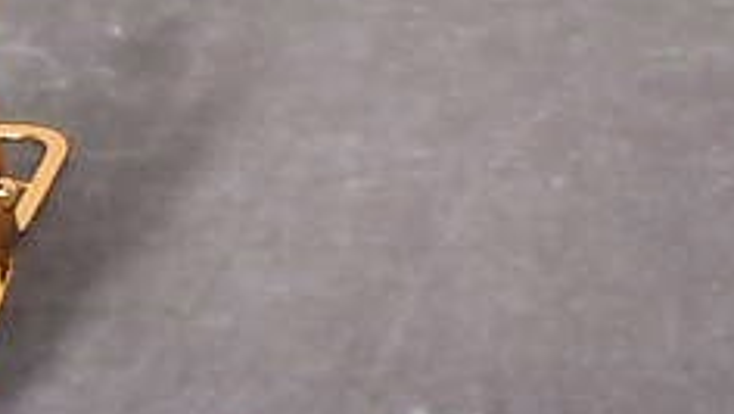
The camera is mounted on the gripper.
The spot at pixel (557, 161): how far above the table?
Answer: approximately 0 mm
